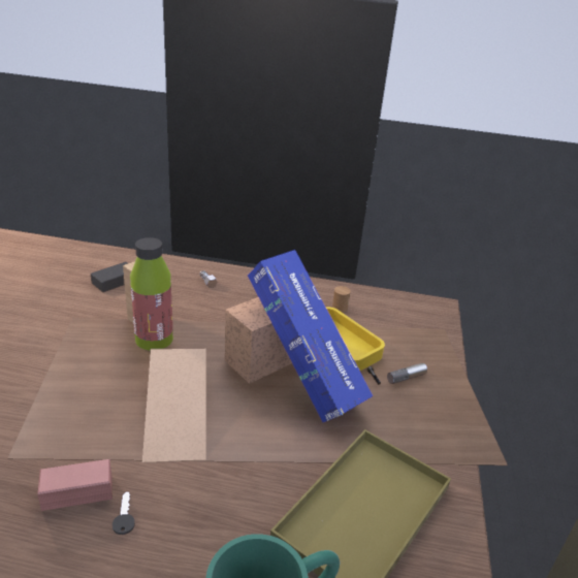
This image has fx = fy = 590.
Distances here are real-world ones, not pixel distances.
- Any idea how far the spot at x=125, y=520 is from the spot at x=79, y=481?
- 54 mm
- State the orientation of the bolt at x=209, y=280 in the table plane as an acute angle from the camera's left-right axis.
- 55 deg
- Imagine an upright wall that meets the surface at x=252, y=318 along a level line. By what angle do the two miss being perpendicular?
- 0 deg
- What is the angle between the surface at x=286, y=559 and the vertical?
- 3 deg
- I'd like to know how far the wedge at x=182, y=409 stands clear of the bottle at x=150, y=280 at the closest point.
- 44 mm
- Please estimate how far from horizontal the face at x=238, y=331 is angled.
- 90 deg
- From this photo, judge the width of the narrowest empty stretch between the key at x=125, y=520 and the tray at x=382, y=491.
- 120 mm
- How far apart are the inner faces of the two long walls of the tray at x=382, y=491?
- 94 mm
